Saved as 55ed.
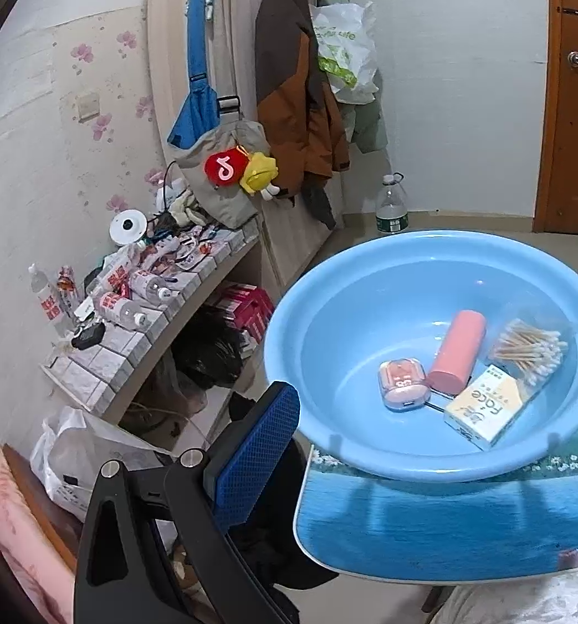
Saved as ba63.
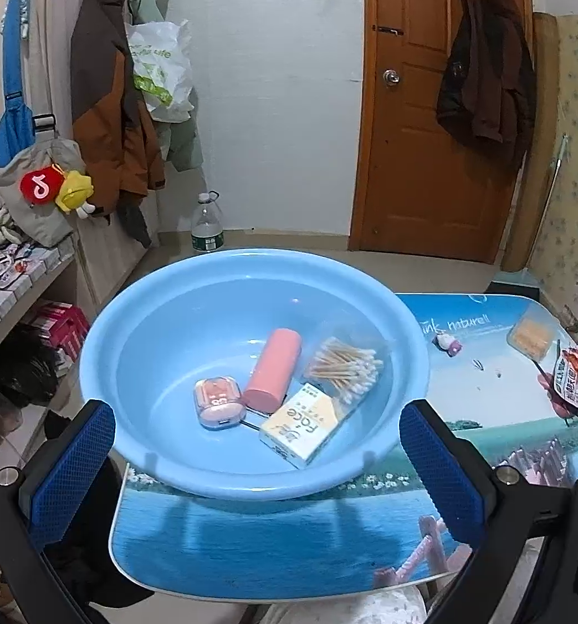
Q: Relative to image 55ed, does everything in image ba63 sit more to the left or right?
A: left
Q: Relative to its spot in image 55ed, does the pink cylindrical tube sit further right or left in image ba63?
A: left
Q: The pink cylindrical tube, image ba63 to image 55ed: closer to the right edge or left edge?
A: right edge
